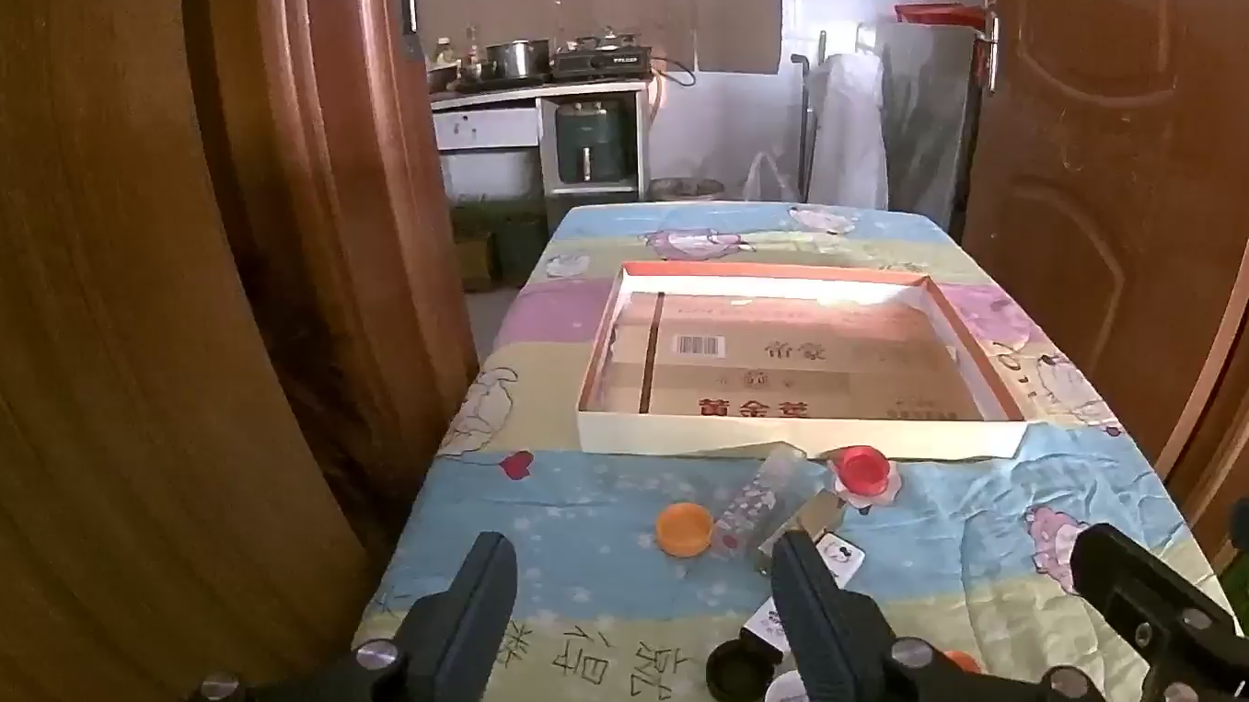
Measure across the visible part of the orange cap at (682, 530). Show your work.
Physical size ≈ 3.1 cm
Edge pixels: (655, 530), (713, 530)
Size in pixels = 713 − 655 = 58 px
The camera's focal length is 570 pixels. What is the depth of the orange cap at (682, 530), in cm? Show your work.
Distance from the camera = focal length × physical size / size in pixels = 570 × 3.1 / 58 = 30.5 cm
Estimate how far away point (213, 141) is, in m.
0.21
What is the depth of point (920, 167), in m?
1.51
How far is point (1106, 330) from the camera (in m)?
0.64
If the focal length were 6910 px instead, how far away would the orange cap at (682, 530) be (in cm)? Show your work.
Distance from the camera = focal length × physical size / size in pixels = 6910 × 3.1 / 58 = 369.3 cm
